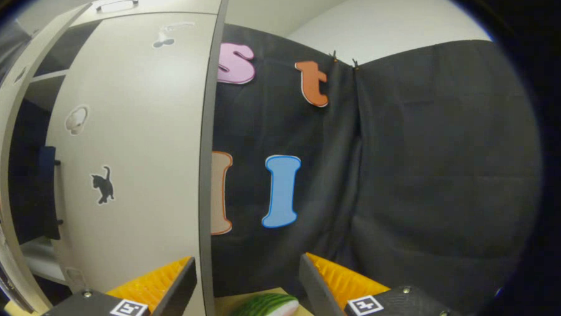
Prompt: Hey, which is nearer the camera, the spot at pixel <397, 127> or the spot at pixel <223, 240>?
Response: the spot at pixel <223, 240>

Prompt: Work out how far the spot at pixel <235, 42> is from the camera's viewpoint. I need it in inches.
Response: about 30.0 inches

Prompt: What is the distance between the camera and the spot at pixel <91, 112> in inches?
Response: about 7.5 inches

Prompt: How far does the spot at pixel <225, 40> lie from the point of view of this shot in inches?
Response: about 29.1 inches

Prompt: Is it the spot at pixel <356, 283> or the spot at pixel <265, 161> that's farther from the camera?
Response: the spot at pixel <265, 161>

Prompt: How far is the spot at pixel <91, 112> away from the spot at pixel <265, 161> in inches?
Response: about 24.1 inches

